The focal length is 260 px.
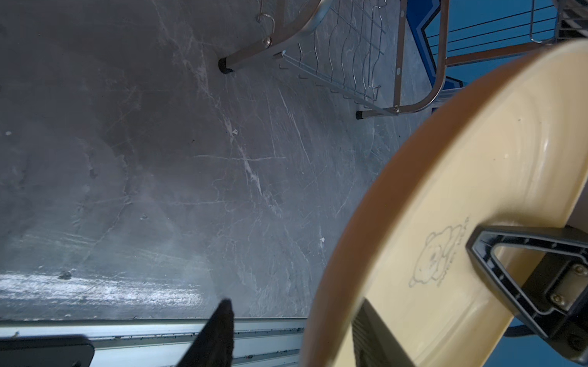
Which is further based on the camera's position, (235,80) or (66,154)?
(235,80)

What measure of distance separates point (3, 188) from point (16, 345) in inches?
4.07

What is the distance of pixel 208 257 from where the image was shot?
29.8 cm

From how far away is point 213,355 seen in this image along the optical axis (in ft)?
0.236

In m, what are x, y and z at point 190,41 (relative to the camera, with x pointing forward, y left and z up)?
(0.255, 0.105, 0.135)

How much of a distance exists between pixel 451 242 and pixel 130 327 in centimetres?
27.4

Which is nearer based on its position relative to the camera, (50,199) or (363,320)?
(363,320)

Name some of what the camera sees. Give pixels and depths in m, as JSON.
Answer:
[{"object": "yellow plate", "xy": [495, 179], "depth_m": 0.142}]

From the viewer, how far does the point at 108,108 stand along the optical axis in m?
0.213

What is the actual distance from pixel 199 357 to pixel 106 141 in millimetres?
210

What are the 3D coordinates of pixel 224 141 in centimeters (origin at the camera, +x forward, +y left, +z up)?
(29.7, 8.0, 4.6)

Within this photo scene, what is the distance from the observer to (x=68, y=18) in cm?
18.8

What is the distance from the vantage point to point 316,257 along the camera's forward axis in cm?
45.5

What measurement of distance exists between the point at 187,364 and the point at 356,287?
4.6 cm

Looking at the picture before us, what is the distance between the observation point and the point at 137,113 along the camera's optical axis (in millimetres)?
228

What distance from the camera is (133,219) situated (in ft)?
0.778

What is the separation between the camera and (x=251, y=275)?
13.71 inches

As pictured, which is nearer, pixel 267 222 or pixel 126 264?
pixel 126 264
